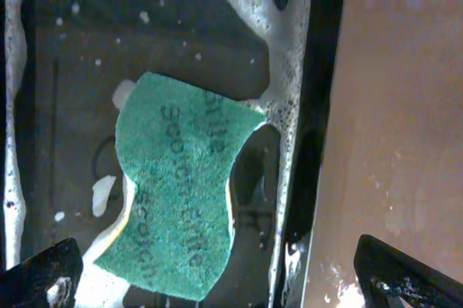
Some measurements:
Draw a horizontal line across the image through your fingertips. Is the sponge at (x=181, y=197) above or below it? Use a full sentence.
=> In the image, the sponge at (x=181, y=197) is above the fingertips.
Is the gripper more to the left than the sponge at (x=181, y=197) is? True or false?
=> false
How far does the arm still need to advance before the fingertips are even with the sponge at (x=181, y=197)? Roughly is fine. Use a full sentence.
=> The forward offset of the sponge at (x=181, y=197) from the gripper's fingertips along the tool axis is 2 inches.
